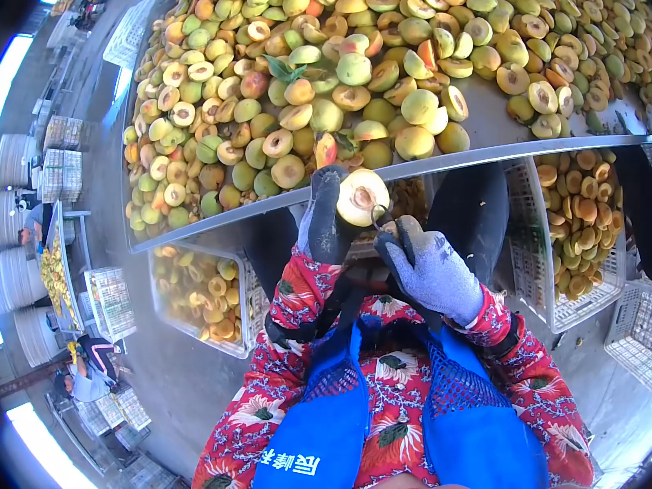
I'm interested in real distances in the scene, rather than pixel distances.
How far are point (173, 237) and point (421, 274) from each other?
539 mm

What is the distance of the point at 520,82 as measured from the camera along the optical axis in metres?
0.272

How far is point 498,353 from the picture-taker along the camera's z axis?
249 mm

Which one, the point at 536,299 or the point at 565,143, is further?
the point at 536,299

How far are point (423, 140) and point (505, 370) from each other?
0.364 meters

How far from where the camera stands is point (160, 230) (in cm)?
56.8

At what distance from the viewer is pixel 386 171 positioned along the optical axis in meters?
0.356

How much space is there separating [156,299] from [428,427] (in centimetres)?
109.8

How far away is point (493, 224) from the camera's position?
0.376 m

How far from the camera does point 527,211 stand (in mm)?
502

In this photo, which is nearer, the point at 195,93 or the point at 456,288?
the point at 456,288

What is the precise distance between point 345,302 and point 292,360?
183mm

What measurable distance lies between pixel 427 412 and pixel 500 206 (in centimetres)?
36.9

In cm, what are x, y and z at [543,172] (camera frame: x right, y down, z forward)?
(53.8, -17.5, 42.8)

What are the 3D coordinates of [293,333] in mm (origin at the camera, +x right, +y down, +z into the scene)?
(-45, 118, 319)

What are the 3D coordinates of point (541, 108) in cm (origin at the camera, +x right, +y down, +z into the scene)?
(36.9, -23.5, 26.2)

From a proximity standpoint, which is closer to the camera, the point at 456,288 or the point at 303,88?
the point at 456,288

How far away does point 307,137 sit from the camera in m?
0.413

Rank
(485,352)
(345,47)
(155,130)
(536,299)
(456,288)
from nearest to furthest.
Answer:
(456,288) → (485,352) → (345,47) → (155,130) → (536,299)

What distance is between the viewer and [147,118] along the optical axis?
44.0 centimetres

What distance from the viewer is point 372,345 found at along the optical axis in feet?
1.248

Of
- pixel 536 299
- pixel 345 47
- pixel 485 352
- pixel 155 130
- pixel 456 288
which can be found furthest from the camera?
pixel 536 299

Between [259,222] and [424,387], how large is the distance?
0.430 meters
